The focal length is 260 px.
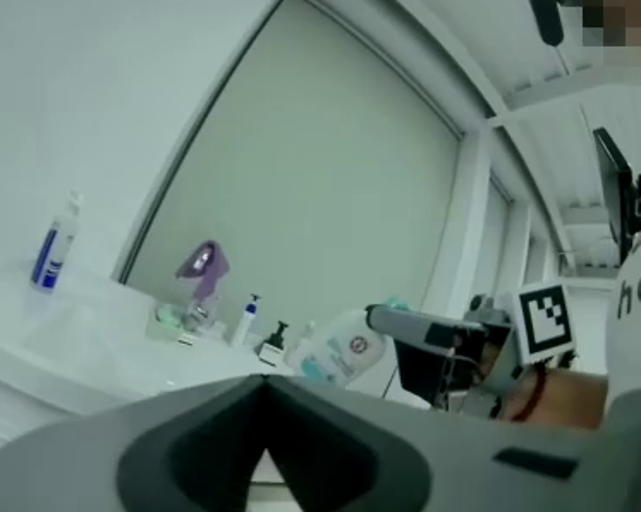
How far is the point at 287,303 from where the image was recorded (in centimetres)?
110.9

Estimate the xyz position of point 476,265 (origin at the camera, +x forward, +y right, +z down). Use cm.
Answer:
(201.3, 125.8, 7.8)

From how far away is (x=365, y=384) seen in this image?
4.716 feet

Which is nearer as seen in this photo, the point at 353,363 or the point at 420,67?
the point at 353,363

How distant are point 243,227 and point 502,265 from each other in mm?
2314

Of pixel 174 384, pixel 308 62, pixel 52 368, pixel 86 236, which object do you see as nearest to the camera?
pixel 52 368

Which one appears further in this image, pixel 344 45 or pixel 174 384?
pixel 344 45

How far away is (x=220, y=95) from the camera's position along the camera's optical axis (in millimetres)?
906

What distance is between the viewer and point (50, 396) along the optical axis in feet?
0.582

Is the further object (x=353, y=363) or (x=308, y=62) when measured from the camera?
(x=308, y=62)

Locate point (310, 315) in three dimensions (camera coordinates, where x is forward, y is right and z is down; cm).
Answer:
(117.5, -4.3, 27.2)

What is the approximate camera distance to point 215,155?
2.984ft

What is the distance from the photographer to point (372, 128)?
4.435 feet

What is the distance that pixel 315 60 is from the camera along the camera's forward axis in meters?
1.150

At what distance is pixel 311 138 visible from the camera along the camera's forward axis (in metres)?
1.145

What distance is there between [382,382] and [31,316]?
1.653 m

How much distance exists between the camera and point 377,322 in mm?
251

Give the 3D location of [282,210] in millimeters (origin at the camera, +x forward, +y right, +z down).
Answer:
(1076, -156, -193)

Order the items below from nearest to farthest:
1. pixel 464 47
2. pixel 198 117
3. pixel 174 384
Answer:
1. pixel 174 384
2. pixel 198 117
3. pixel 464 47

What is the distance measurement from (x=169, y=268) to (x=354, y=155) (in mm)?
1023

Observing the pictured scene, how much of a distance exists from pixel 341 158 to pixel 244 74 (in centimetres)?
59.4

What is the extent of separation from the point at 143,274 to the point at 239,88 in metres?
0.864

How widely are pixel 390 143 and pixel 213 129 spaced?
98.8 cm
